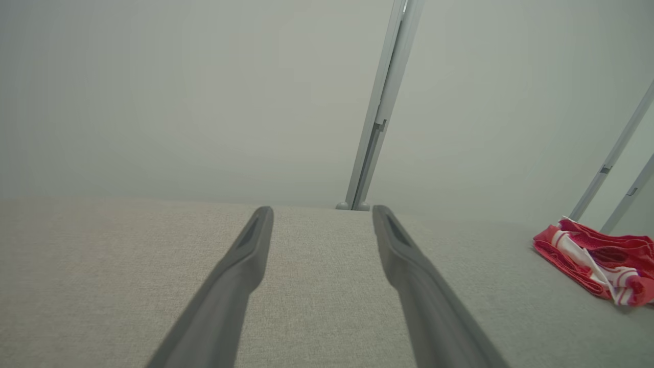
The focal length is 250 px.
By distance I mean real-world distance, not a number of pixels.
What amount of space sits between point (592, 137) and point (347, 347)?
115.8cm

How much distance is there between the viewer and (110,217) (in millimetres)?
320

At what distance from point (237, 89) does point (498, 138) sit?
774 mm

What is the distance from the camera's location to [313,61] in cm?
58.2

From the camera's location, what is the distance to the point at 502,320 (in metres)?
0.264

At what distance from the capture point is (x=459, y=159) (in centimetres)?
78.6

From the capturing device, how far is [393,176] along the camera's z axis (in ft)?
2.526

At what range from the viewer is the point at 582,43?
0.705 meters

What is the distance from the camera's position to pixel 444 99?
2.301 ft

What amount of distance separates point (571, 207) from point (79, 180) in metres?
1.594

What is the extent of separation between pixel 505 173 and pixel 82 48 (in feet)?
3.815

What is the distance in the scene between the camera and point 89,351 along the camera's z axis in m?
0.168

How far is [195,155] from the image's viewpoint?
603mm

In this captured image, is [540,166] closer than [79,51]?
No

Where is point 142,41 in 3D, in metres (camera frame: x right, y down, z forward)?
(-0.365, -0.273, 0.488)

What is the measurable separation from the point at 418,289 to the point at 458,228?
46.5cm

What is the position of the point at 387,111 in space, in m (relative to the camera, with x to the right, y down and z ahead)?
(0.167, -0.181, 0.685)

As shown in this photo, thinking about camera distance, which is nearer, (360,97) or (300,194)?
(360,97)

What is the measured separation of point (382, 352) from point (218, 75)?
575 millimetres

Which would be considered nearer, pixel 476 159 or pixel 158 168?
pixel 158 168

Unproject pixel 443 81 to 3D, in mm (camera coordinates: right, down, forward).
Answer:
(320, -263, 681)

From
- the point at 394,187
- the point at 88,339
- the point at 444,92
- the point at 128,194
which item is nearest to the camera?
the point at 88,339

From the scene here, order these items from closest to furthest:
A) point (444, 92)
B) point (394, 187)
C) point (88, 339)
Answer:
point (88, 339), point (444, 92), point (394, 187)
